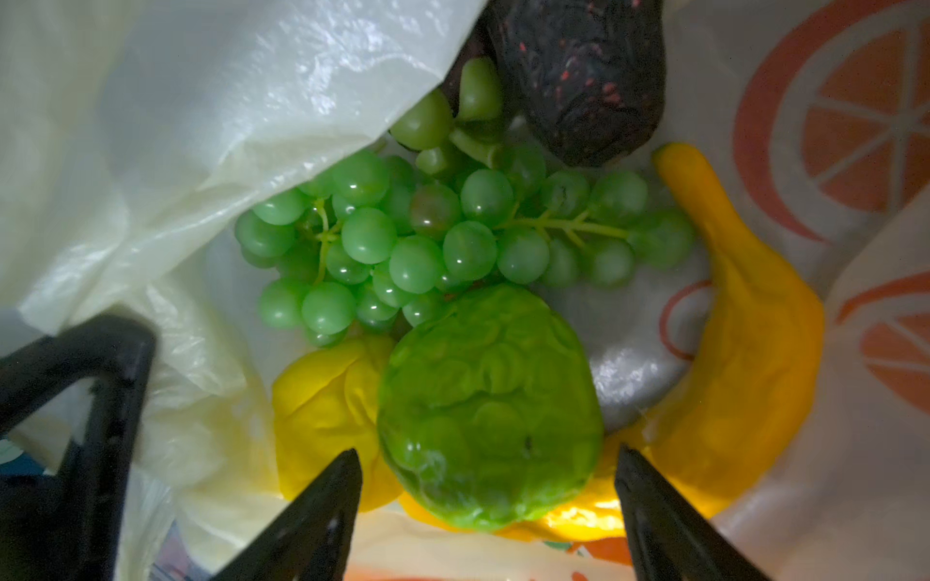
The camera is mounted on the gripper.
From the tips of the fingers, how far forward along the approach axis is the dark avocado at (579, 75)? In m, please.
0.032 metres
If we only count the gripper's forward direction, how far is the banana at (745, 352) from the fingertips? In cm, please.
1.1 centimetres
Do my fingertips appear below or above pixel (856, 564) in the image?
Above
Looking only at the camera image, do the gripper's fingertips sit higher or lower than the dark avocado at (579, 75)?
Lower
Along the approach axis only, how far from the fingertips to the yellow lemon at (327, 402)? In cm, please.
2.9 centimetres
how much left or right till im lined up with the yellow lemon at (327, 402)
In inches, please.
Left 2.3 inches
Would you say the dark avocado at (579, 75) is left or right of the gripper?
Right
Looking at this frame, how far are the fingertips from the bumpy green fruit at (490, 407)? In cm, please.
2.2 centimetres
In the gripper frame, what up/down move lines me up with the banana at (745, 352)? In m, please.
Up 0.029 metres
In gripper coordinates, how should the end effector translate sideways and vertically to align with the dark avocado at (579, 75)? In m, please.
Right 0.025 metres, up 0.094 metres
